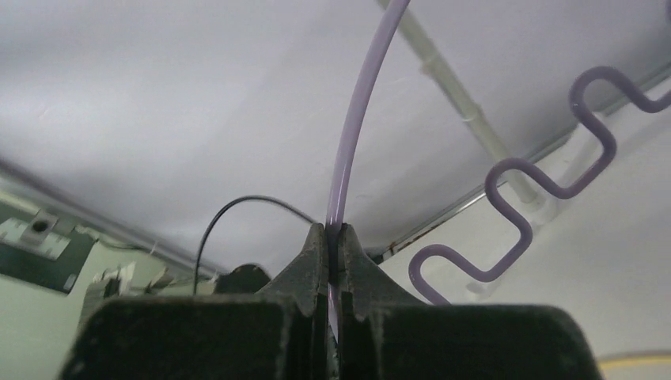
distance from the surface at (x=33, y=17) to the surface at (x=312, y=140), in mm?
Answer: Roughly 450 mm
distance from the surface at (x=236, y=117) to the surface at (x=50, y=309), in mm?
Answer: Roughly 1189 mm
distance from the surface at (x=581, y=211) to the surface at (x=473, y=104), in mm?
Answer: Roughly 273 mm
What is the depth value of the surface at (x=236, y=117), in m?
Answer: Roughly 0.611 m
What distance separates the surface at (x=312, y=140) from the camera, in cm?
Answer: Roughly 65.4 cm
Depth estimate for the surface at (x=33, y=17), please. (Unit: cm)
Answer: Roughly 48.6 cm
